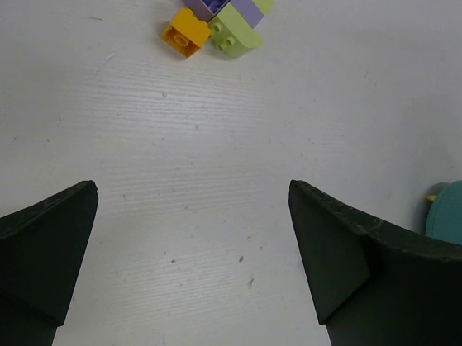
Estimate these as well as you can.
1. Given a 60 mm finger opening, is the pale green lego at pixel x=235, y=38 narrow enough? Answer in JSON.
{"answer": true}
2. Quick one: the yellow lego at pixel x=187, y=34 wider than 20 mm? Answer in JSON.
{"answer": true}
